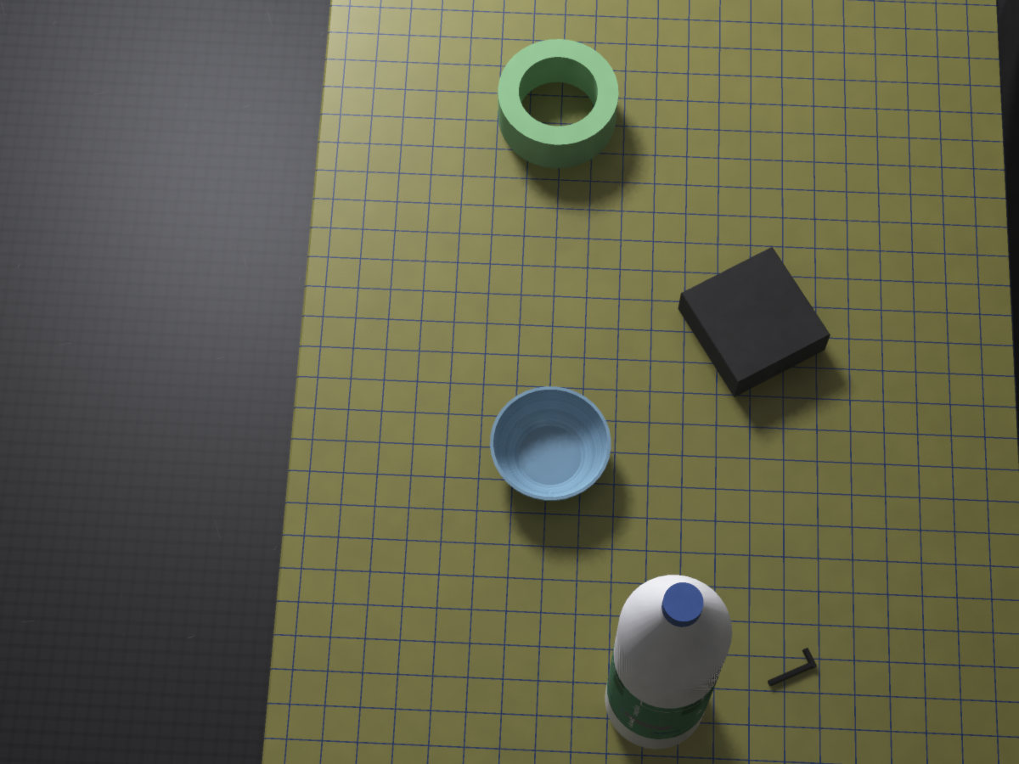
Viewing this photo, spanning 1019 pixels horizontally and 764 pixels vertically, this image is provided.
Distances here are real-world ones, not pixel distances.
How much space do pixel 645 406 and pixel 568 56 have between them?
354mm

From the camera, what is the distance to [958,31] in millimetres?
2082

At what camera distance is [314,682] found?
1834mm

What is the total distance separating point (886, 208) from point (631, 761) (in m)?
0.59

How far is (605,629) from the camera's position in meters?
1.85

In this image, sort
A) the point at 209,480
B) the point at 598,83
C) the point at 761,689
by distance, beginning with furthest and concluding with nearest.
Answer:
the point at 209,480, the point at 598,83, the point at 761,689

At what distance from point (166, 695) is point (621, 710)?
885mm

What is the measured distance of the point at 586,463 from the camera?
1.90m

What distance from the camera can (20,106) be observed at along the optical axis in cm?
276.6

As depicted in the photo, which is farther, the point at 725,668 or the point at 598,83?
the point at 598,83

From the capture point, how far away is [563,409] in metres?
1.91

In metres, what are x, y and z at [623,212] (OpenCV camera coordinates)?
(0.110, -0.163, 2.006)

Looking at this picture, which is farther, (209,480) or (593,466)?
(209,480)

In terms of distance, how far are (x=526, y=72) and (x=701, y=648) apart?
0.67m

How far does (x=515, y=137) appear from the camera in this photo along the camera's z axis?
2000 mm

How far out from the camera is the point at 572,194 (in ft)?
6.60

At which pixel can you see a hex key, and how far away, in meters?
(795, 671), 1.833 meters

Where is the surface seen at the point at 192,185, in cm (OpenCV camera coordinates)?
(-41.4, -25.7, 272.3)
